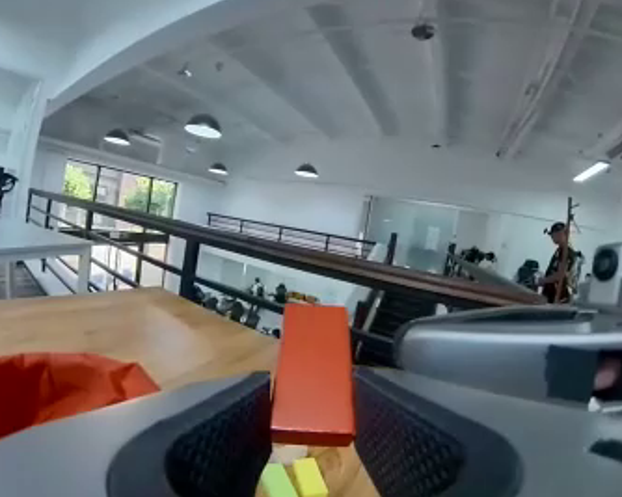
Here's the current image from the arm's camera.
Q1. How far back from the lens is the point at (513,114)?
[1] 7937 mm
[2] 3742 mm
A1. [2] 3742 mm

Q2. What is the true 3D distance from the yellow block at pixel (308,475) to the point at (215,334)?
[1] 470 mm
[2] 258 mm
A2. [1] 470 mm

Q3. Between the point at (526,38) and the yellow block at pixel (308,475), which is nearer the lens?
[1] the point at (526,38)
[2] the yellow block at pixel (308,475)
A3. [2] the yellow block at pixel (308,475)

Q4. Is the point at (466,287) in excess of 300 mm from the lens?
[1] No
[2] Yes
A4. [2] Yes

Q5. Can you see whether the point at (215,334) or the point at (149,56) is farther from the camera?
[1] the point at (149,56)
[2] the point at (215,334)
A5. [1] the point at (149,56)

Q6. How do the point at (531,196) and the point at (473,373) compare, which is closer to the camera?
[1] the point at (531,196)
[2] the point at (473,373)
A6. [2] the point at (473,373)

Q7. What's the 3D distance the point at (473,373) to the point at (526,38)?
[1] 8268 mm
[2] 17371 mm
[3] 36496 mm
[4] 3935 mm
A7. [4] 3935 mm

